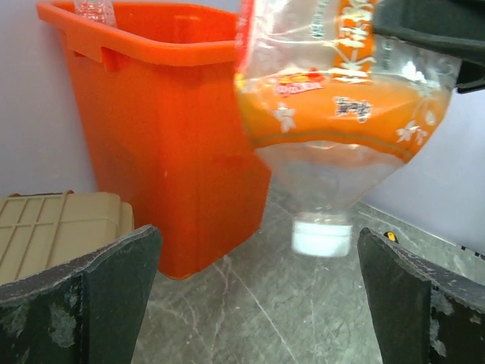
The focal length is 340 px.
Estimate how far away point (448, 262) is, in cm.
70.0
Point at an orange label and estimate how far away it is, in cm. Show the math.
Location: (353, 60)
Edge pixels: (337, 41), (373, 41)
Size in pixels = 373 - 337 = 36 px
Actual size ≈ 1.7 cm
Distance = focal length × actual size / size in pixels = 340 × 1.7 / 36 = 16.1 cm
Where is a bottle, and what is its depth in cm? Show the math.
Location: (344, 91)
Edge pixels: (244, 128), (434, 128)
Size in pixels = 434 - 244 = 190 px
Actual size ≈ 9.1 cm
Distance = focal length × actual size / size in pixels = 340 × 9.1 / 190 = 16.3 cm
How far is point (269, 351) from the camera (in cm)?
49.0
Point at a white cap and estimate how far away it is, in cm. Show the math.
Location: (321, 240)
Edge pixels: (292, 237), (350, 242)
Size in pixels = √((350 - 292)² + (242 - 237)²) = 58 px
Actual size ≈ 3.0 cm
Distance = focal length × actual size / size in pixels = 340 × 3.0 / 58 = 17.6 cm
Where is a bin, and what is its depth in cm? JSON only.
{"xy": [150, 67], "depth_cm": 37.3}
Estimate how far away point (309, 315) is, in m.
0.550
